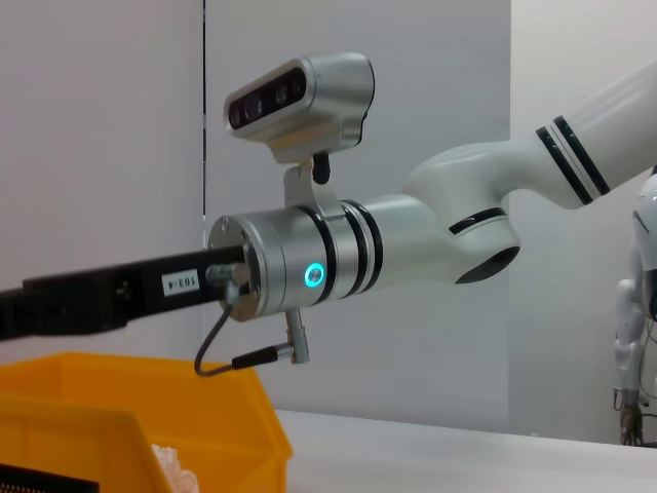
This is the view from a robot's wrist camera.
Query: How far off is the surface at (624, 421) from the yellow bin located at (134, 421)? Answer in cm. Just the number.
Result: 224.0
Query: camera to the yellow bin located at (134, 421) distance pls
Answer in cm. Just the number.
Result: 35.1
Query: For the surface at (618, 263) and the surface at (122, 60), how much farther from the camera is the first? Answer in cm. Just the number.
Result: 160.1
Query: What's the depth to the surface at (170, 171)? Answer in cm. Just the number.
Result: 79.3
Query: Guess how far the surface at (624, 421) is from the lens. Answer in cm. Just the number.
Result: 220.0
Query: What's the camera's distance to the surface at (554, 217)? Answer in cm. Just the number.
Result: 237.3
Query: what is distance between the surface at (618, 263) and the surface at (101, 64)
Answer in cm. Just the number.
Result: 211.3
Query: Guess how far the surface at (101, 64) is from the lens. Answer in cm. Just the number.
Result: 66.9
